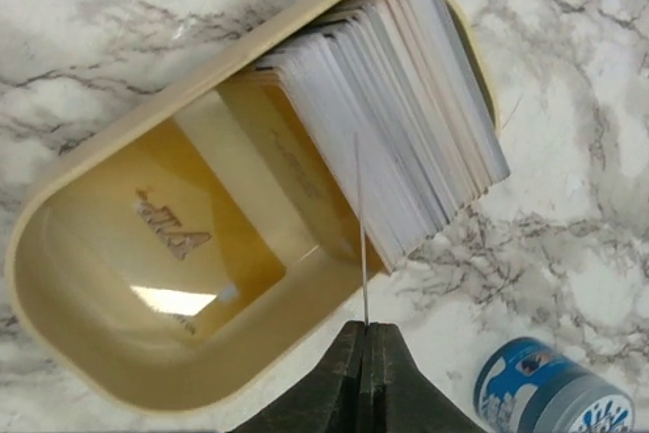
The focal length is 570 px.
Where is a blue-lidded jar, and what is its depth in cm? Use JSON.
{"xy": [540, 395], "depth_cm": 31.8}
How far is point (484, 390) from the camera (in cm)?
34.8
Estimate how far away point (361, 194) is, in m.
0.202
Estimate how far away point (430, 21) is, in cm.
19.6
